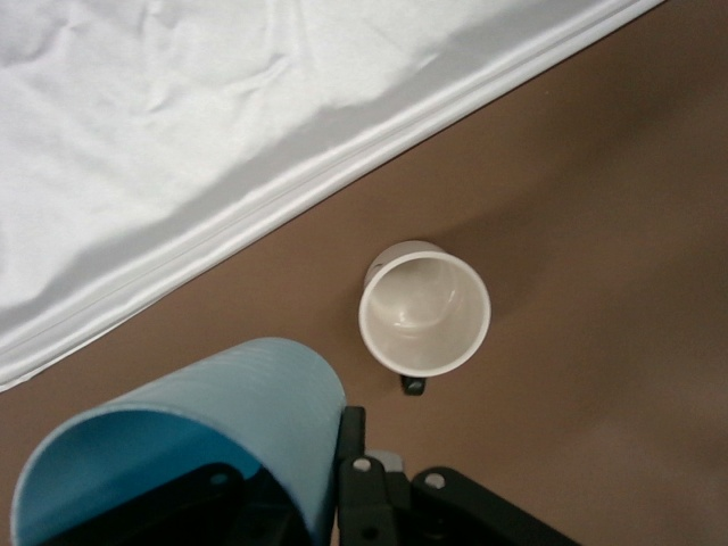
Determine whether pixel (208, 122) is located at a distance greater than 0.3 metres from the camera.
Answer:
yes
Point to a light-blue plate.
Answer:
I'd need a view that shows the light-blue plate, and this one doesn't.
